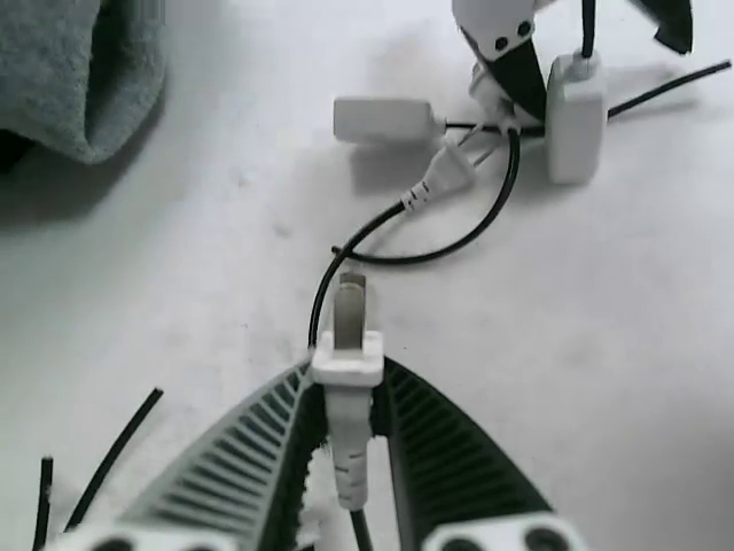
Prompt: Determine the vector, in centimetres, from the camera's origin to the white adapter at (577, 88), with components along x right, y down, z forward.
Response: (8.8, -7.9, 21.9)

